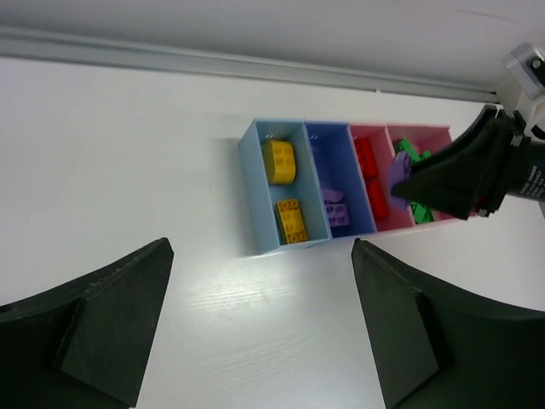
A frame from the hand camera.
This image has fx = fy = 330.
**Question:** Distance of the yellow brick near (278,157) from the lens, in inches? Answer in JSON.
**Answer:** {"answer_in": 18.1}

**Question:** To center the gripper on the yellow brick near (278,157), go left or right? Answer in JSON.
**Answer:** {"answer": "right"}

